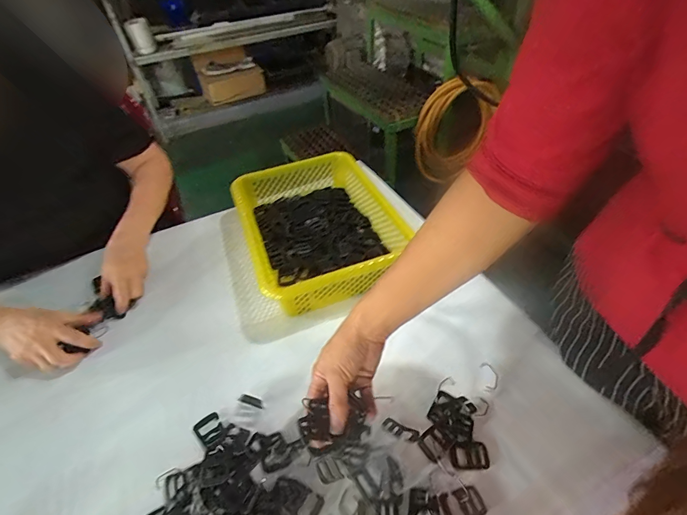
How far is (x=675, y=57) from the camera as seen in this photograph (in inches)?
7.10

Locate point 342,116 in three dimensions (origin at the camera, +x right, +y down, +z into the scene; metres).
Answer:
(-0.007, -0.766, 2.011)

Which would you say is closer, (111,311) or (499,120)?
(499,120)

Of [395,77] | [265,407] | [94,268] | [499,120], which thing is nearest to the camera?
[499,120]

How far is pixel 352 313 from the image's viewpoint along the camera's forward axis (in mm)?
401

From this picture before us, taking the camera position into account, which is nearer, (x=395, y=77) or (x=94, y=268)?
(x=94, y=268)

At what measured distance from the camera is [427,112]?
1387mm

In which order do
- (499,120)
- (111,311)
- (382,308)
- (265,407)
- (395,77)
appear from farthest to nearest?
(395,77)
(111,311)
(265,407)
(382,308)
(499,120)

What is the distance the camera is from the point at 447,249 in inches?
14.05

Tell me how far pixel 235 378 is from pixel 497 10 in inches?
55.54

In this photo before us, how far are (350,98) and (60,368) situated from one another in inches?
74.46

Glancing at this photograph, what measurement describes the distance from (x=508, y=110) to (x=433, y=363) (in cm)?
35.1

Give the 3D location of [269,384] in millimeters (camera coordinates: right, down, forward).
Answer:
(-104, 178, 517)

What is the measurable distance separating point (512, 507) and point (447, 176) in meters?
1.412

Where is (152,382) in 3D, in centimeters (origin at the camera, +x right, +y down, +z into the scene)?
(-27.3, 17.9, 52.8)

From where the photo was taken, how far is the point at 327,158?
2.647ft

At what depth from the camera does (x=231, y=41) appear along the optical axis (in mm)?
2451

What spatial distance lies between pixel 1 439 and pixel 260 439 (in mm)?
332

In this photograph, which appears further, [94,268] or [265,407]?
[94,268]

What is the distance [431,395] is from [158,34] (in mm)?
2547

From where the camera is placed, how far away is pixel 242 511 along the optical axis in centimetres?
39.7

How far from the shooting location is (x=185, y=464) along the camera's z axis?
44.0cm

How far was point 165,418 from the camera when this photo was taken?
48.8 cm
